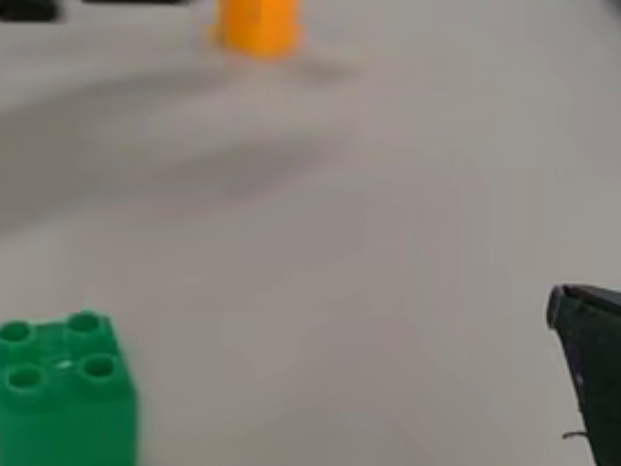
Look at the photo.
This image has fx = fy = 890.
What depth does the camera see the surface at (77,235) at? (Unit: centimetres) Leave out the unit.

31.9

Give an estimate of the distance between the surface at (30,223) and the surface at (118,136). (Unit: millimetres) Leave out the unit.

81

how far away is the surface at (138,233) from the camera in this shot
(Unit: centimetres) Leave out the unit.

32.5

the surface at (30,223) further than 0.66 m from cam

no

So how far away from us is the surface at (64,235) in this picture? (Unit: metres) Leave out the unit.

0.318

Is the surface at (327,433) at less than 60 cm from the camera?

yes

